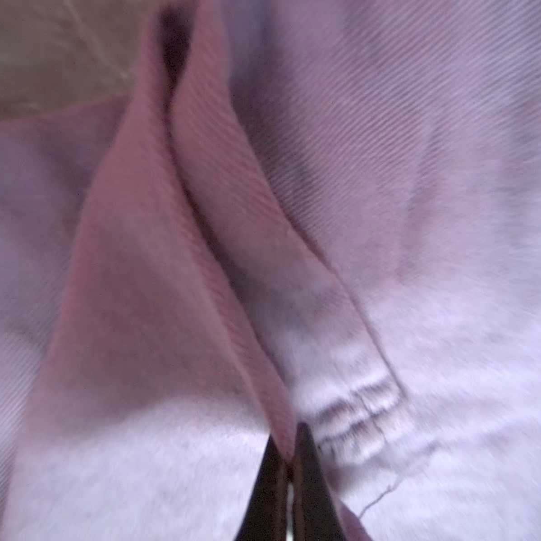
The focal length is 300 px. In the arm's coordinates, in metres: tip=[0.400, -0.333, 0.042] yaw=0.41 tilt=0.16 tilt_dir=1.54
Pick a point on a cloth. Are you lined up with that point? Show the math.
Cloth: at (384, 224)
Where the gripper would land: (284, 409)
Error right in the picture ~ 0.029 m
Error up in the picture ~ 0.062 m
Picture right, in the arm's axes = (cos(yaw), sin(yaw)) = (cos(0.41), sin(0.41)) = (0.917, 0.399)
Picture up, in the arm's axes = (-sin(yaw), cos(yaw)) = (-0.399, 0.917)
Move = error right * picture right + error up * picture up = 0.029 * (0.917, 0.399) + 0.062 * (-0.399, 0.917) = (0.002, 0.068) m
Goal = tip + move = (0.400, -0.333) + (0.002, 0.068) = (0.402, -0.265) m
Distance to move = sqrt(0.002**2 + 0.068**2) = 0.068 m
Lined up (within 0.02 m)? 0.068 >= 0.02, so no
